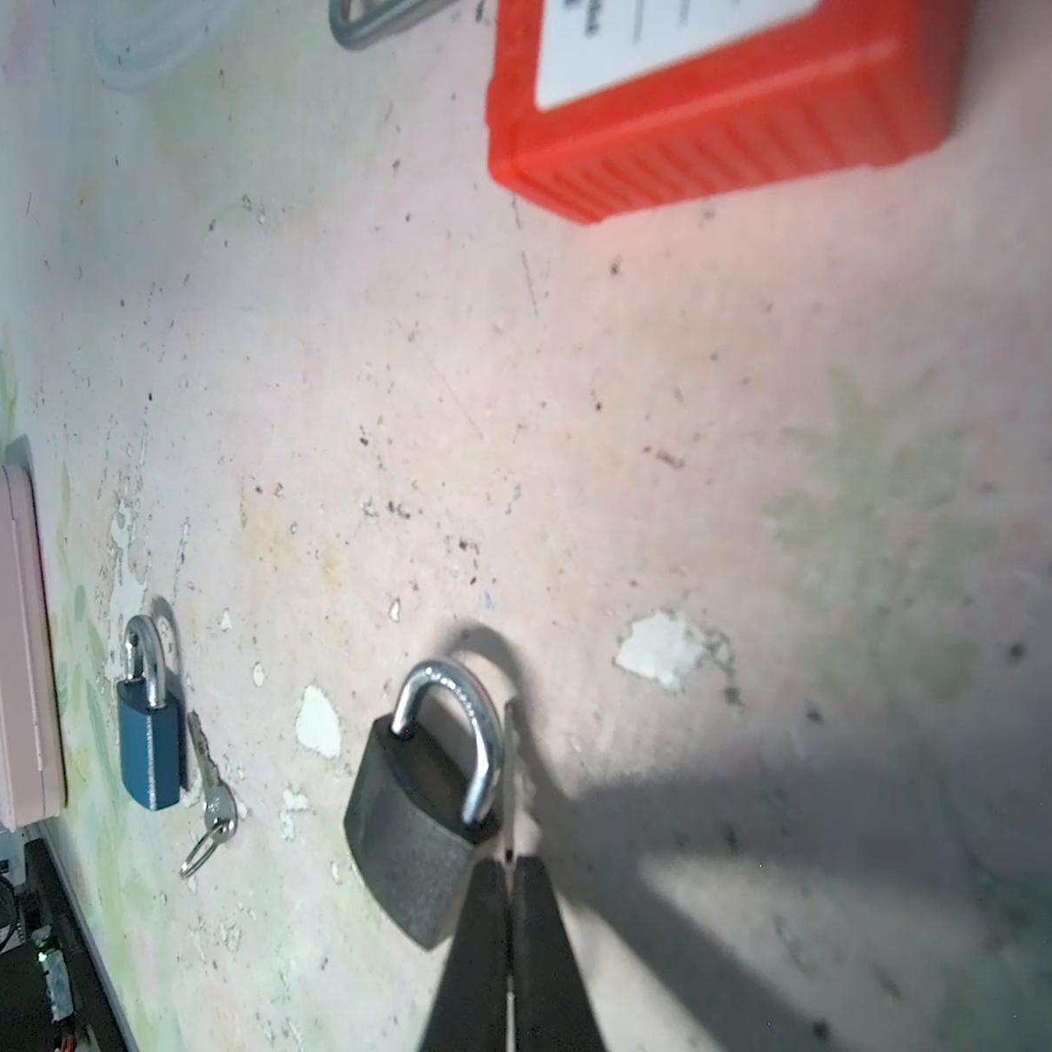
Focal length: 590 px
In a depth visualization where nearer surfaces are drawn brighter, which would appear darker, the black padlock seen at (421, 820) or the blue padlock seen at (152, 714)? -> The blue padlock.
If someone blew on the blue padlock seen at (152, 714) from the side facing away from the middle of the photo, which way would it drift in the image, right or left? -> Right.
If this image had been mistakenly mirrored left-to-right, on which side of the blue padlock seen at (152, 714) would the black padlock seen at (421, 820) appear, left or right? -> Left.
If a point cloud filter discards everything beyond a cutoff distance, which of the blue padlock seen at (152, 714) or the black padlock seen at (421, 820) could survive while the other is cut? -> The black padlock.
